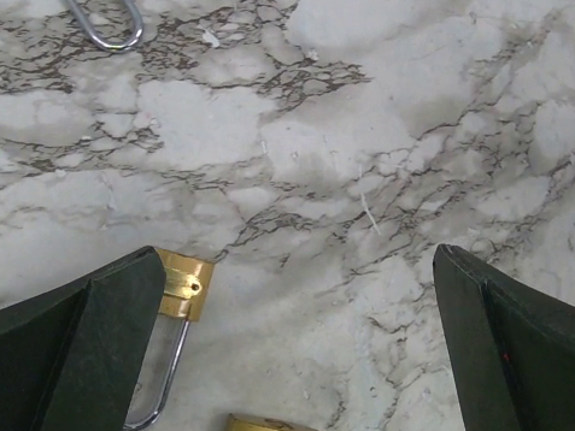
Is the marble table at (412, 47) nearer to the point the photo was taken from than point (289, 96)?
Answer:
No
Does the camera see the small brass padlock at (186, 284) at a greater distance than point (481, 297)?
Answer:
Yes
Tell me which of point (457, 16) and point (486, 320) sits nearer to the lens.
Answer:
point (486, 320)
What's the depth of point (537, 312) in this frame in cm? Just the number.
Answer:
8.9
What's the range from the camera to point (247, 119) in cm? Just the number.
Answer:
23.0
